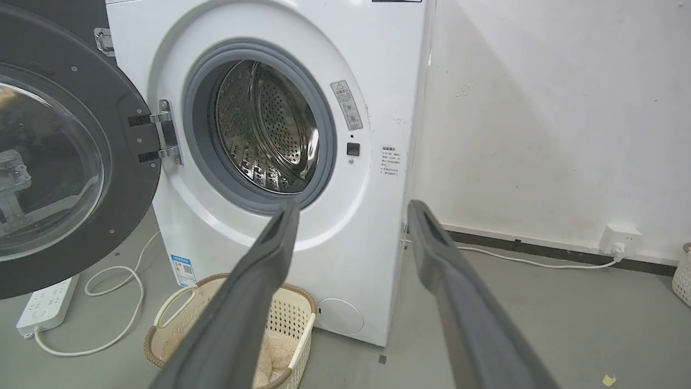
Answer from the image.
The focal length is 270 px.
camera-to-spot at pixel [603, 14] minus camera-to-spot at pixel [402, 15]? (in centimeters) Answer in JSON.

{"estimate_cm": 30.9}

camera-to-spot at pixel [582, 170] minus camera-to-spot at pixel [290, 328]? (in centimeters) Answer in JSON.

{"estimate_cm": 19.2}

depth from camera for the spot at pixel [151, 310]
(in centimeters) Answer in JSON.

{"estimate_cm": 72.9}

